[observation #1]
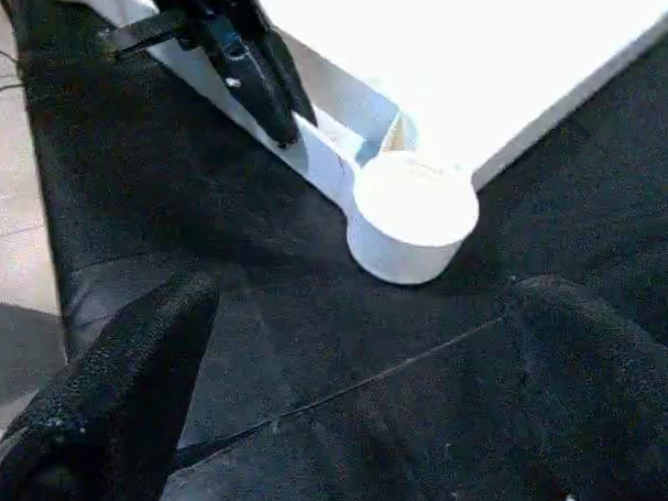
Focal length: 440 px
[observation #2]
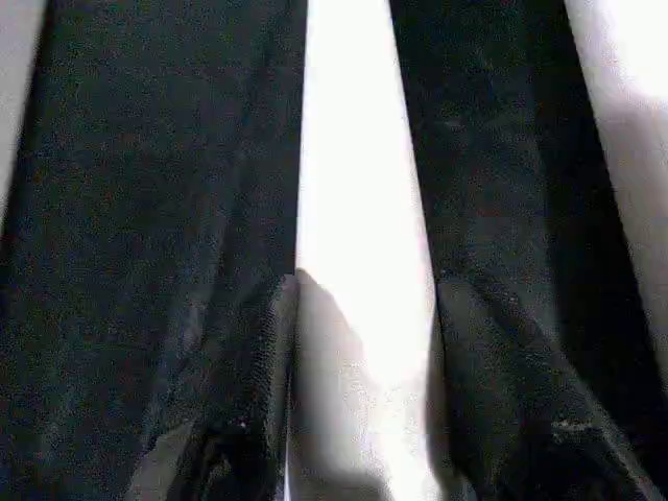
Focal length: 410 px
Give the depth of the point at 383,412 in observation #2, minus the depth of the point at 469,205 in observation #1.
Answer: -14.2 cm
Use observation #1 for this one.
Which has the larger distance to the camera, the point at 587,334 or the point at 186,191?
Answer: the point at 186,191
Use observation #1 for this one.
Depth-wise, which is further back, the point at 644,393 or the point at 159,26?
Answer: the point at 159,26
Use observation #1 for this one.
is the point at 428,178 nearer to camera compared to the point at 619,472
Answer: no
